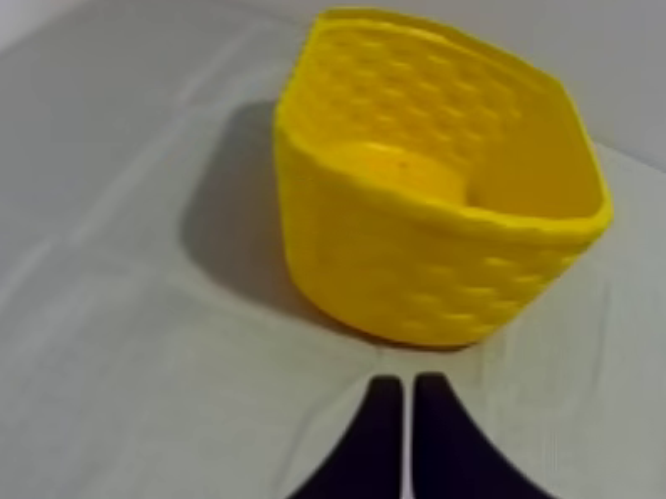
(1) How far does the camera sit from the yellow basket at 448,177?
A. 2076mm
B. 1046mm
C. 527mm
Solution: C.
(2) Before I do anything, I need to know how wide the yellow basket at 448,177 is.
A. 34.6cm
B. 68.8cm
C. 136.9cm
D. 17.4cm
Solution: D.
